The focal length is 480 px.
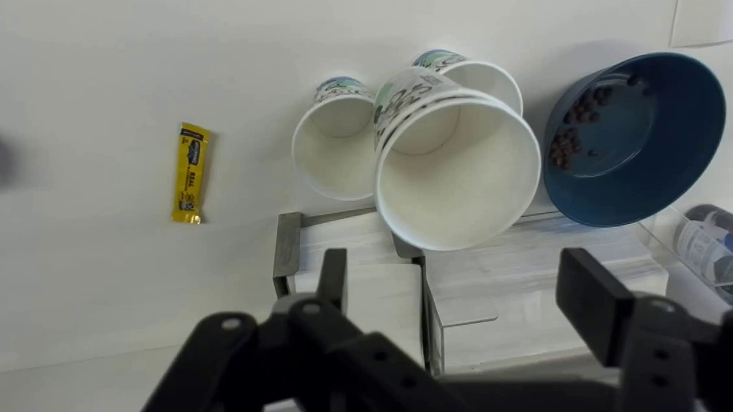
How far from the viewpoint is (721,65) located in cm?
48.3

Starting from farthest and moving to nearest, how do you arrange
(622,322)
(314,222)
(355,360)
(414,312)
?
(314,222)
(414,312)
(622,322)
(355,360)

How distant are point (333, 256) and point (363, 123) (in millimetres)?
332

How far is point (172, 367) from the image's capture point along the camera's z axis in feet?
0.321

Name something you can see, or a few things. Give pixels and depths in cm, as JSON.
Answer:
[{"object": "yellow packet", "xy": [190, 172], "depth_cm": 47.3}]

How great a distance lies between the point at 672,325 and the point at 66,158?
50.5cm

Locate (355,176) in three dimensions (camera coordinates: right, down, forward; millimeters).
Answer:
(-10, -26, 424)

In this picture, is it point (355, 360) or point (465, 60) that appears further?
point (465, 60)

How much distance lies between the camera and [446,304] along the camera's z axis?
453 mm

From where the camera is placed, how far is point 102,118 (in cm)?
44.5

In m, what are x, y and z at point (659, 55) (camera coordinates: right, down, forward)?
(0.248, -0.128, 0.407)

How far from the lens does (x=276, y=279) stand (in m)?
0.433

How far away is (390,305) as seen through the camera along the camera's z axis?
46.9 centimetres

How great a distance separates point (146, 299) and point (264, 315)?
13.5 centimetres

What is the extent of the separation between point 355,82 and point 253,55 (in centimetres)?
9.6

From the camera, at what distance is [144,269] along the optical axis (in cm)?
53.0

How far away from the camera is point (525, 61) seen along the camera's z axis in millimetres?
460

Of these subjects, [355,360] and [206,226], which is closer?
[355,360]
